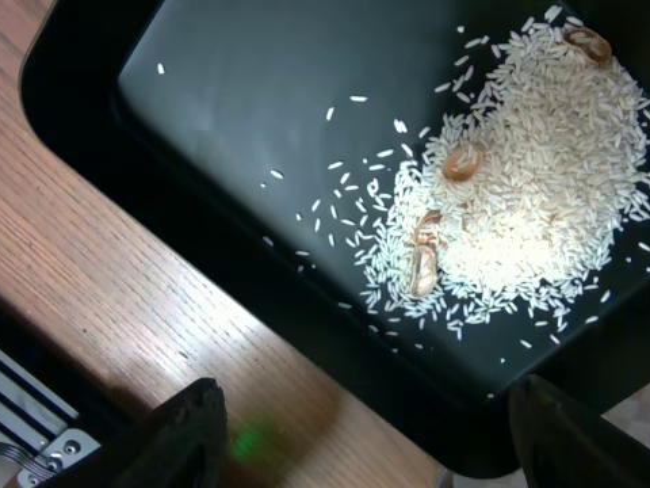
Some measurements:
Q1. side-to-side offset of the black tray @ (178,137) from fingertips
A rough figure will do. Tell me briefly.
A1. Measured sideways from the fingers, the position of the black tray @ (178,137) is 3 in left.

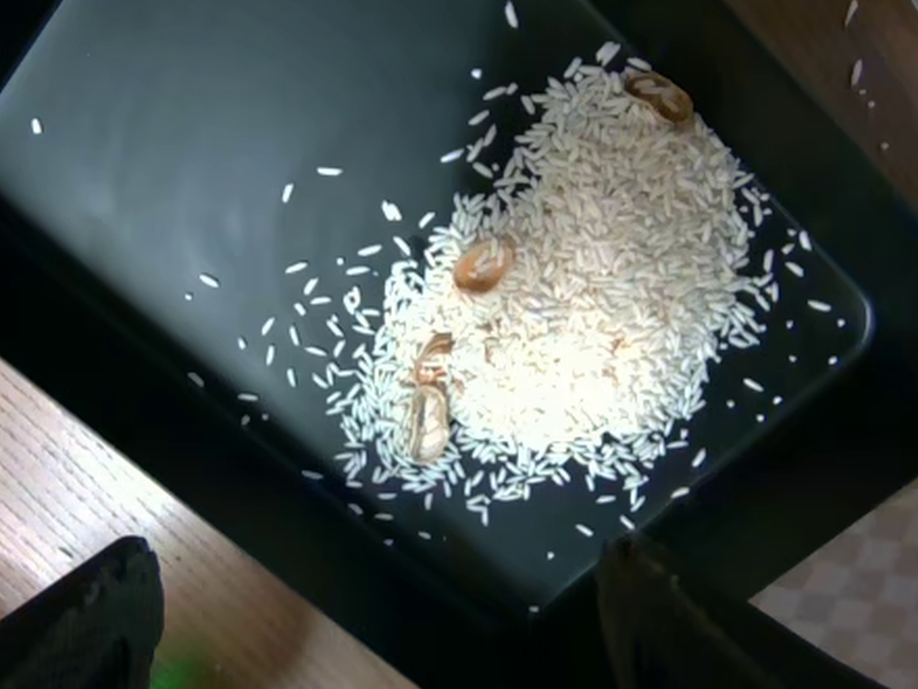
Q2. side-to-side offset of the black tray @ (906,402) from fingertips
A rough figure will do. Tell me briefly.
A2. Measured sideways from the fingers, the position of the black tray @ (906,402) is 6 in right.

